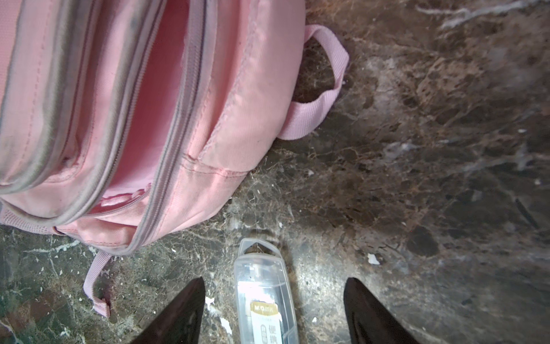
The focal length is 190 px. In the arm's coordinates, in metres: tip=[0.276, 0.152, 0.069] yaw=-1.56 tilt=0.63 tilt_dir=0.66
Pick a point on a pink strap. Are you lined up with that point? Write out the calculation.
Pink strap: at (306, 115)
Spot straight below the gripper: (300, 250)
Error right in the picture ≈ 0.010 m
Error up in the picture ≈ 0.089 m
Picture right, in the arm's axes = (cos(yaw), sin(yaw)) = (cos(-1.56), sin(-1.56)) = (0.011, -1.000)
Picture up, in the arm's axes = (-sin(yaw), cos(yaw)) = (1.000, 0.011)
Move = error right × picture right + error up × picture up = 0.010 × (0.011, -1.000) + 0.089 × (1.000, 0.011) = (0.089, -0.009) m
Goal = tip + move = (0.276, 0.152) + (0.089, -0.009) = (0.365, 0.143) m
Length of the move = √(0.089² + (-0.009)²) = 0.089 m
Lined up (within 0.02 m)? 0.089 ≥ 0.02, so no
